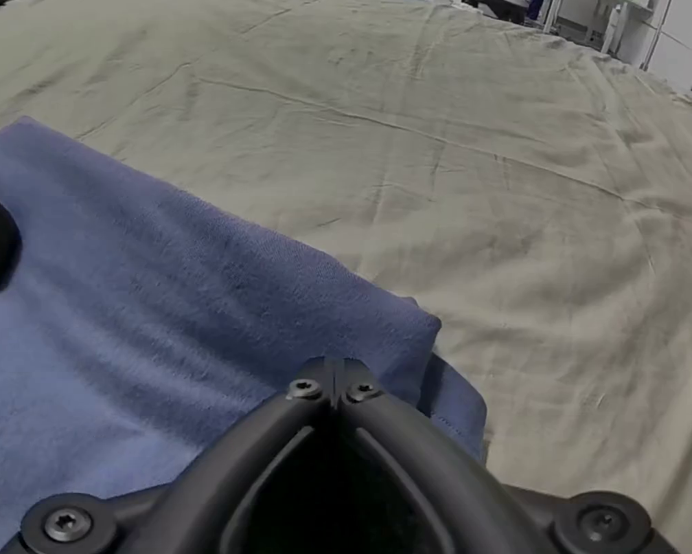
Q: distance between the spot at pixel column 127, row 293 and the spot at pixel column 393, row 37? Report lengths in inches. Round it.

20 inches

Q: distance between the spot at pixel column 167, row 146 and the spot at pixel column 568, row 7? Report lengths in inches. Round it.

220 inches

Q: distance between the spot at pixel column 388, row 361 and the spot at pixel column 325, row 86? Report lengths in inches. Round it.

11 inches

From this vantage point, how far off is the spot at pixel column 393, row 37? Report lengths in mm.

Its depth is about 469 millimetres.

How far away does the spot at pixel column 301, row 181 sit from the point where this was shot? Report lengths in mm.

Roughly 224 millimetres.

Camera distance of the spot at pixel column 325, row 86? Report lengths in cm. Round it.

The camera is 32 centimetres from the spot at pixel column 325, row 86.

